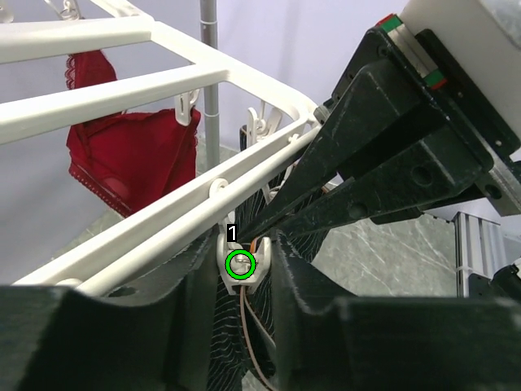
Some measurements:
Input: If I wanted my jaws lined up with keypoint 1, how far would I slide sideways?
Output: Something like 0.3 cm left.
